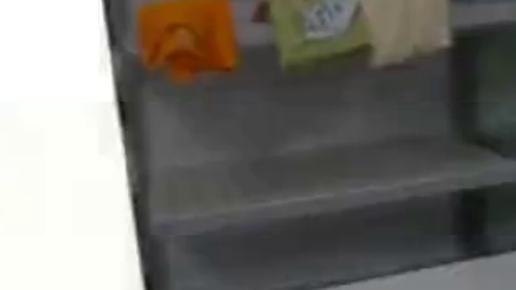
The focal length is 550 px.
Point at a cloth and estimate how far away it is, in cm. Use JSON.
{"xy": [188, 45], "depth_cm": 102.9}
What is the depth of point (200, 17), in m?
1.041
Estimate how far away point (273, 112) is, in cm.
149.7
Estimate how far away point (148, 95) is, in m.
1.419
